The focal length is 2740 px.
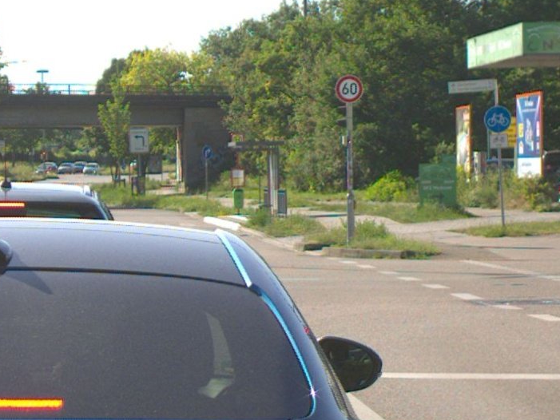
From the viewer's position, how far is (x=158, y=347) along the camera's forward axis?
509 centimetres

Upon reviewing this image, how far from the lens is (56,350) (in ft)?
15.5

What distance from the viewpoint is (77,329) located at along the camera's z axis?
16.9 ft

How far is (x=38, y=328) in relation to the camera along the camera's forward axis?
16.5ft

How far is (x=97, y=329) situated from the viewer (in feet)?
16.8

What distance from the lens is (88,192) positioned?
53.0 ft

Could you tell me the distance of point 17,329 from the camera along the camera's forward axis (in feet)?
16.7

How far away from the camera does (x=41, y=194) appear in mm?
15583

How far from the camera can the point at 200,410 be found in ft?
16.7
